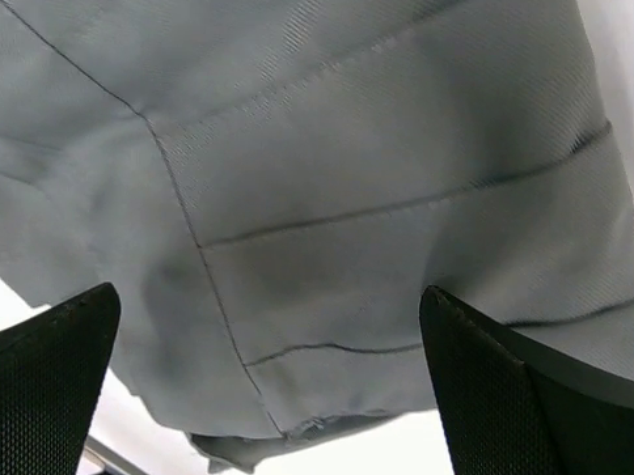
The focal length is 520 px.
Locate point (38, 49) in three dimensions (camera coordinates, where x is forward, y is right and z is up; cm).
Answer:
(13.0, -7.4, 5.0)

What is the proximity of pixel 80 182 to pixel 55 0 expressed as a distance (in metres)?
0.062

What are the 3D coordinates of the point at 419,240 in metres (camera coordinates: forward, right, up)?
(0.144, 0.028, -0.001)

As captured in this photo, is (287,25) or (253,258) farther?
(253,258)

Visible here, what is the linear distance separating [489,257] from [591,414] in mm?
78

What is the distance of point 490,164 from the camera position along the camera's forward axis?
0.130 meters

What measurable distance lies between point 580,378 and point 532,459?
0.048ft

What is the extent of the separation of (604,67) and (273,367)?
0.442 ft

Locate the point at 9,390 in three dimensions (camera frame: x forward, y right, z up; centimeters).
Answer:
(8.8, -5.5, -2.7)

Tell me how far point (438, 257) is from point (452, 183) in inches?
0.87

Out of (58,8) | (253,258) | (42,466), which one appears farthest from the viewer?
(253,258)

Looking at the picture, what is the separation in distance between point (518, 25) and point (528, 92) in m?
0.015

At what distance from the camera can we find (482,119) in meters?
0.126

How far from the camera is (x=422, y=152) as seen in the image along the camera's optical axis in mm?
133

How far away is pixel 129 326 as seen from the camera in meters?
0.182

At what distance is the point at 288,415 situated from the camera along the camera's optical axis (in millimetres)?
190

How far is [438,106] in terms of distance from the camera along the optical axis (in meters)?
0.127

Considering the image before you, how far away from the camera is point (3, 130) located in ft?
0.496

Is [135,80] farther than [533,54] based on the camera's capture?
Yes

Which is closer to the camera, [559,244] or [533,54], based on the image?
[533,54]

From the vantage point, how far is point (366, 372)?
0.172 metres

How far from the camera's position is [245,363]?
0.177 metres

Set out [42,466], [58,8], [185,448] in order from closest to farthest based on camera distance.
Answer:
[42,466]
[58,8]
[185,448]
